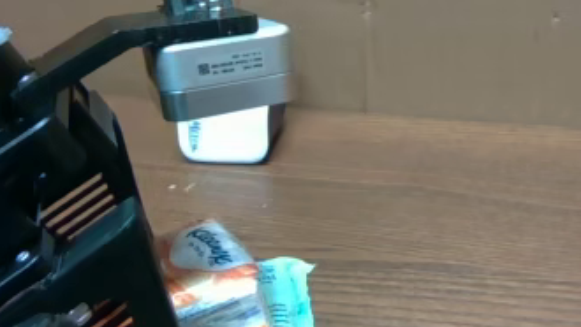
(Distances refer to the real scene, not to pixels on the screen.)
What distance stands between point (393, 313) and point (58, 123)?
0.880 ft

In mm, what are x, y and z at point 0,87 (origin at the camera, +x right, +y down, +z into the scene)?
(-75, -20, 157)

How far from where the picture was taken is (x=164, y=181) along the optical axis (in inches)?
21.32

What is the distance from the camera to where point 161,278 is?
153 mm

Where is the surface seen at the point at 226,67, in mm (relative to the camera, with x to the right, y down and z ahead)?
(-18, -28, 169)

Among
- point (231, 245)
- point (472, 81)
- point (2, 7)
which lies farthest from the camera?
point (2, 7)

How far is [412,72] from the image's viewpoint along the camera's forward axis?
2.001 feet

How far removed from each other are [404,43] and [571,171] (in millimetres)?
217

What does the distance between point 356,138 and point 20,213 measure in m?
0.469

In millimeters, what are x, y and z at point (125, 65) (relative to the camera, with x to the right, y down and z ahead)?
(-209, -126, 755)

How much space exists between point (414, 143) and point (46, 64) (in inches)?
17.60

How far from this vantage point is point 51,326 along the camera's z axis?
0.310ft

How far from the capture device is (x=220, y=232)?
219mm

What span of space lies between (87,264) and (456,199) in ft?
1.251

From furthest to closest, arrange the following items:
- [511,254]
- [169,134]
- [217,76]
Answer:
[169,134]
[511,254]
[217,76]

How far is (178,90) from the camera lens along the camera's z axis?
0.167 meters

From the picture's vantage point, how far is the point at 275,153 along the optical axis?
0.574 meters

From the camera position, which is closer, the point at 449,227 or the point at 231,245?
the point at 231,245

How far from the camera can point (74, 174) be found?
14.9 centimetres

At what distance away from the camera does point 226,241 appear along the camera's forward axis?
0.214m

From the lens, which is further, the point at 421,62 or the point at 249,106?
the point at 421,62

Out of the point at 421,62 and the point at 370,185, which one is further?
the point at 421,62

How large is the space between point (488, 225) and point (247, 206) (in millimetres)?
198
